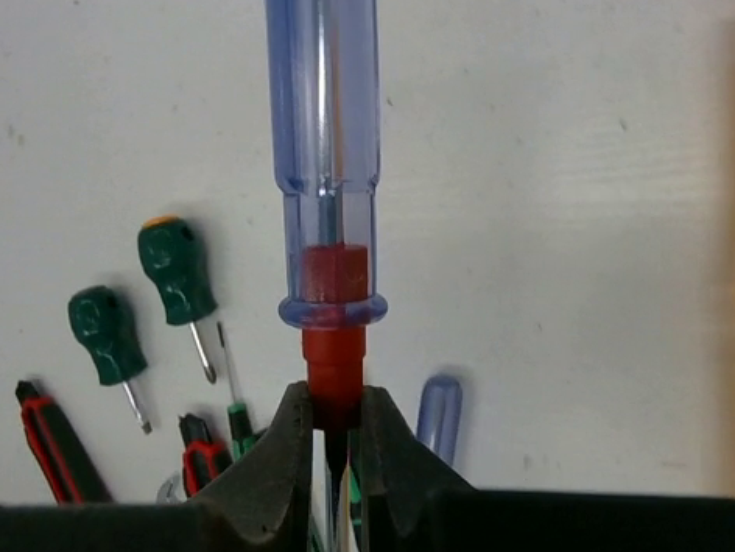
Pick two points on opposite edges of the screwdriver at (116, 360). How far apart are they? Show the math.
True size ~ 2.8 cm
Edges: (97, 371), (140, 348)
Size in pixels = sqrt((140 - 97)**2 + (371 - 348)**2) = 49 px
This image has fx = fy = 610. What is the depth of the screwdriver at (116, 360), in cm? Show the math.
Depth = focal length * true size / size in pixels = 610 * 2.8 / 49 = 34.9 cm
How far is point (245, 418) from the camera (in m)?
0.35
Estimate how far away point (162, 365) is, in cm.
38.0
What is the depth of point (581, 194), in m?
0.27
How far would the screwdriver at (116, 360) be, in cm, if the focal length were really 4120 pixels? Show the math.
Depth = focal length * true size / size in pixels = 4120 * 2.8 / 49 = 235.4 cm
